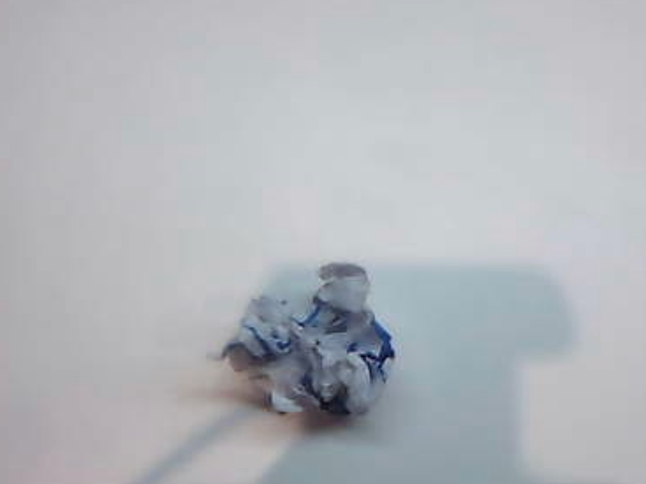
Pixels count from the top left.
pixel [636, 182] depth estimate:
231 millimetres.
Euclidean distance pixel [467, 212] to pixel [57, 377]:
119 millimetres.
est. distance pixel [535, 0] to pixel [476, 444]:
139 millimetres.
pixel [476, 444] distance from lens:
208 millimetres.
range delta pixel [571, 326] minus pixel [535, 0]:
-33 millimetres.
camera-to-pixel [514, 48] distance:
246 millimetres.
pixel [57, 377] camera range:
214 millimetres.
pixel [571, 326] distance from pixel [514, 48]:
89 millimetres.
